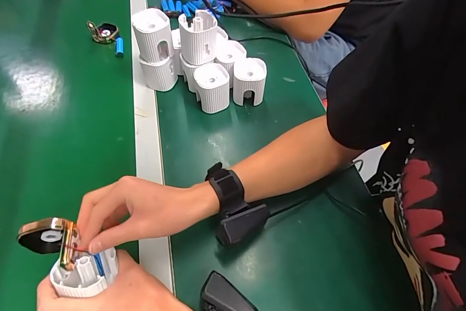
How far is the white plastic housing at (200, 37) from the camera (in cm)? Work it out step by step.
Opposite edges: (197, 9), (197, 65)
Actual size ≈ 9.0 cm
Size in pixels = 65 - 9 = 56 px
Focal length ≈ 270 px
Depth = focal length · actual size / size in pixels = 270 · 9.0 / 56 = 43.4 cm
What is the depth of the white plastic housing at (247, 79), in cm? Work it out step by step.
Opposite edges: (253, 57), (253, 106)
Actual size ≈ 8.5 cm
Size in pixels = 106 - 57 = 49 px
Depth = focal length · actual size / size in pixels = 270 · 8.5 / 49 = 46.8 cm
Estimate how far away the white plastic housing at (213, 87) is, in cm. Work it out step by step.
Opposite edges: (211, 62), (211, 114)
Actual size ≈ 9.0 cm
Size in pixels = 114 - 62 = 52 px
Depth = focal length · actual size / size in pixels = 270 · 9.0 / 52 = 46.7 cm
